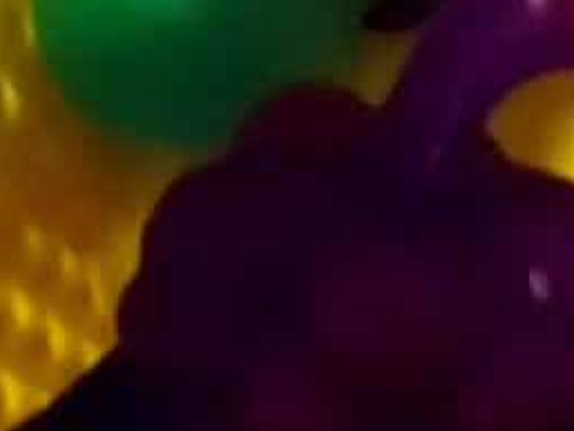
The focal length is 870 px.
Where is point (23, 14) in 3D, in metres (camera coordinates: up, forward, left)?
(0.036, 0.152, 0.049)

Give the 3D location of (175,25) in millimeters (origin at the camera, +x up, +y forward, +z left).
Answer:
(32, 145, 19)

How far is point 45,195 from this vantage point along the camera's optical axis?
169 mm

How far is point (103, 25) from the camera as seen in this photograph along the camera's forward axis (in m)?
0.146

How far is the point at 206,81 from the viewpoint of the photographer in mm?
151

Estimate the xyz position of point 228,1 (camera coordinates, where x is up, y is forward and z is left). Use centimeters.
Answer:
(3.6, 14.3, 1.0)

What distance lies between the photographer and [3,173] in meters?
0.159

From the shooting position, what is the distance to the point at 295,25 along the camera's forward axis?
149 millimetres

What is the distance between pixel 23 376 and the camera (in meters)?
0.166

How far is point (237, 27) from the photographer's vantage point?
146 millimetres

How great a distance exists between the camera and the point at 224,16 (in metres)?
0.145

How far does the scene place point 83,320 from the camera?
18.2 cm
